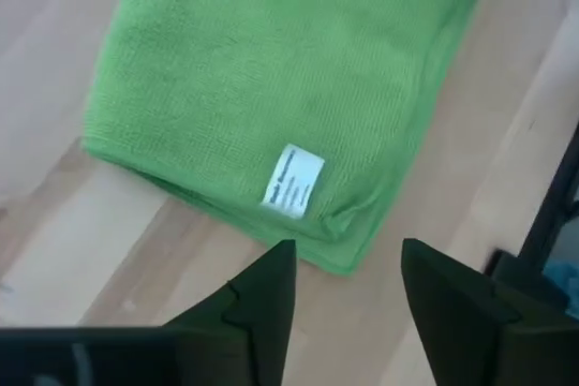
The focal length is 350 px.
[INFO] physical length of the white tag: 3.1 cm
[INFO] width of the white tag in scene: 1.9 cm
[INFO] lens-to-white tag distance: 16.0 cm
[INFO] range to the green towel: 15.9 cm
